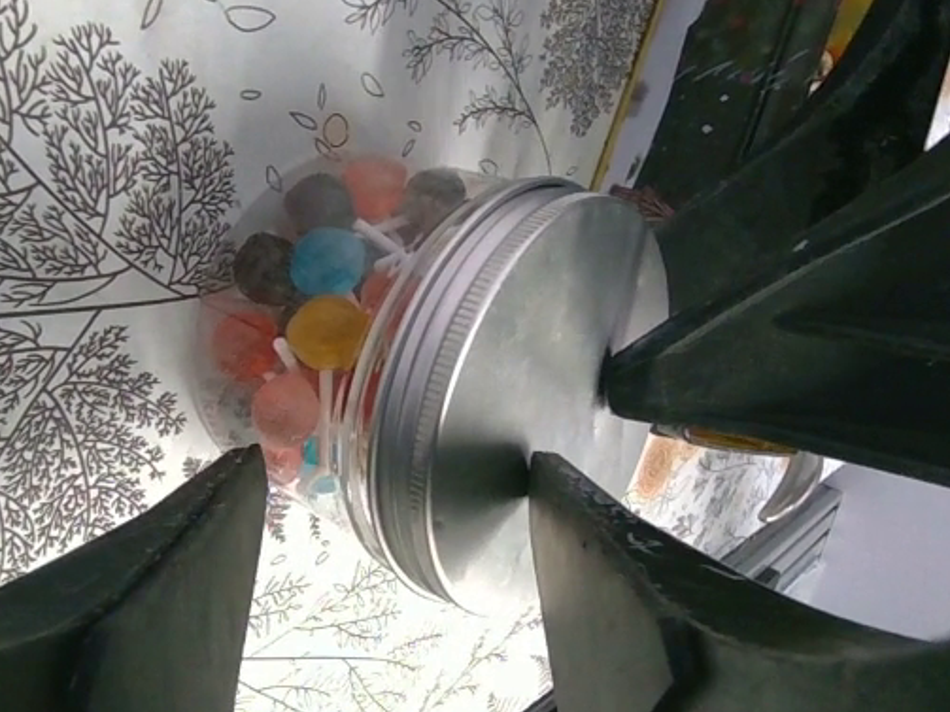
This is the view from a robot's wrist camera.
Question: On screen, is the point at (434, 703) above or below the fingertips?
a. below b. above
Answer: a

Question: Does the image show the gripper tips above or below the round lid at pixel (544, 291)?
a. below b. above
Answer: a

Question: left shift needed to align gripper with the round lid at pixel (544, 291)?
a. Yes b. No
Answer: b

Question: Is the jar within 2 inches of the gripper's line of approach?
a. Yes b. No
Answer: a

